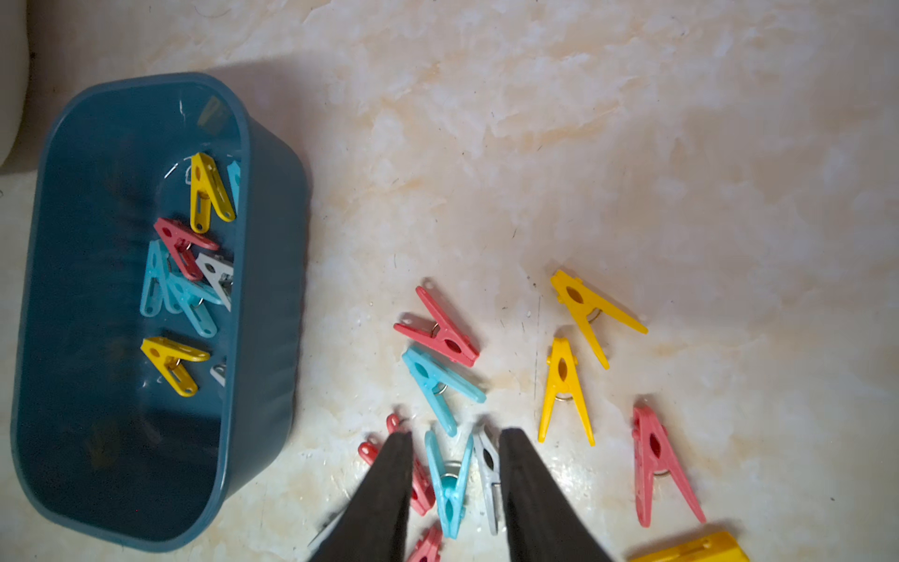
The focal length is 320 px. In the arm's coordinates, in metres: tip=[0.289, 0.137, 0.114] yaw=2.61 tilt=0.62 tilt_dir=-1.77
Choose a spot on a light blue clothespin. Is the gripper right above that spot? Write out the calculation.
Light blue clothespin: at (450, 506)
Where the gripper would land: (496, 387)
Gap right in the picture ≈ -0.029 m
Gap up in the picture ≈ -0.067 m
Picture right, in the arm's axes = (cos(yaw), sin(yaw)) = (cos(2.61), sin(2.61)) = (-0.862, 0.507)
Picture up, in the arm's axes = (-sin(yaw), cos(yaw)) = (-0.507, -0.862)
Move = gap right × picture right + gap up × picture up = -0.029 × (-0.862, 0.507) + (-0.067) × (-0.507, -0.862) = (0.059, 0.043) m
Goal = tip + move = (0.289, 0.137) + (0.059, 0.043) = (0.348, 0.180) m
Distance to move = √(0.059² + 0.043²) = 0.073 m
Lined up (within 0.02 m)? 0.073 ≥ 0.02, so no
